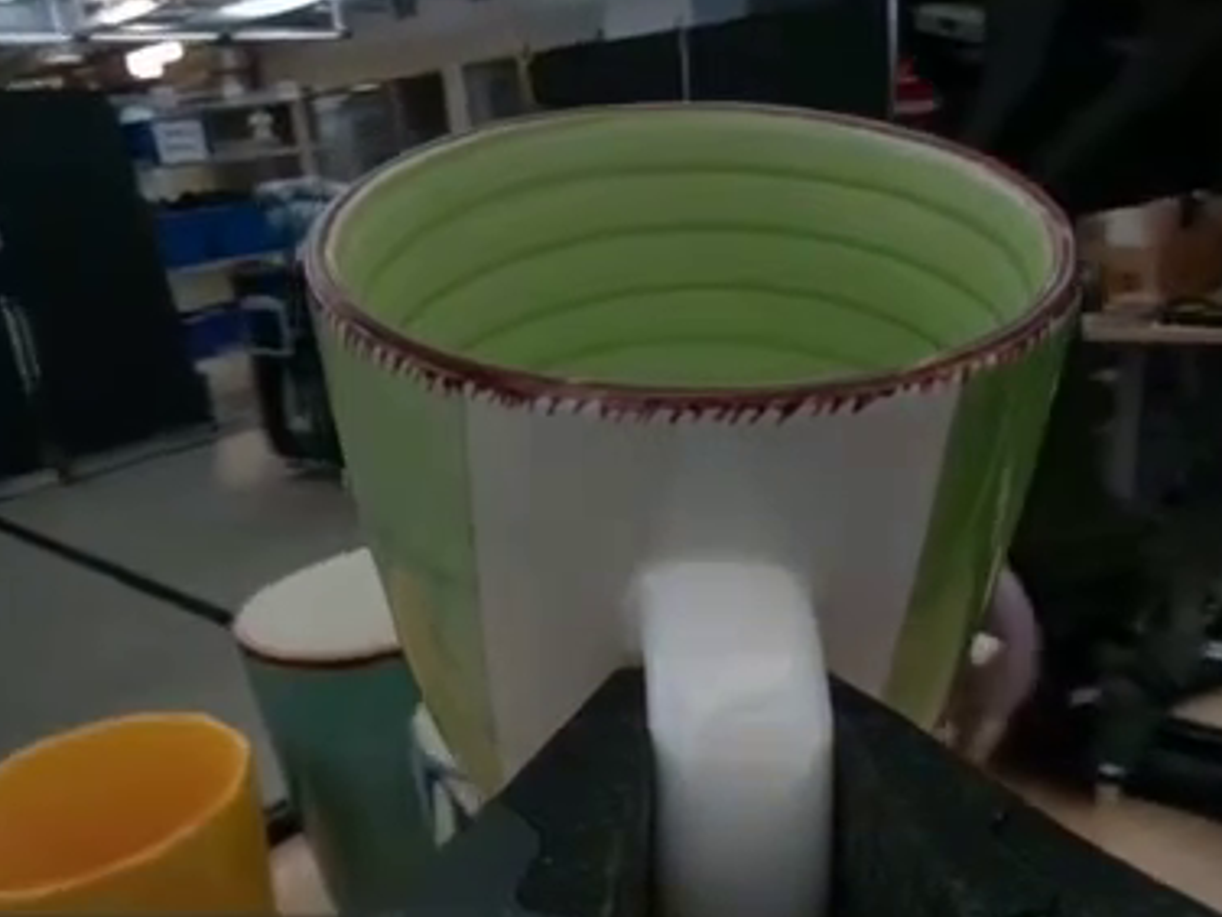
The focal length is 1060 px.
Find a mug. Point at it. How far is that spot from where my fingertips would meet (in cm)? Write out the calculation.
Where the fingertips would meet: at (738, 726), depth ≈ 11.0 cm
Mug: at (693, 317), depth ≈ 16.8 cm
Forward = object depth − fingertip depth = 16.8 − 11.0 = 5.8 cm
Right of the fingertips ≈ -0.2 cm
Down from the fingertips ≈ -5.5 cm
Total distance = √(forward² + right² + down²) = √(5.8² + (-0.2)² + (-5.5)²) = 8.0 cm
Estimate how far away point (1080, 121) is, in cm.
32.8
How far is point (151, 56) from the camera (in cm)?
517.6
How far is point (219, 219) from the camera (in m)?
5.303
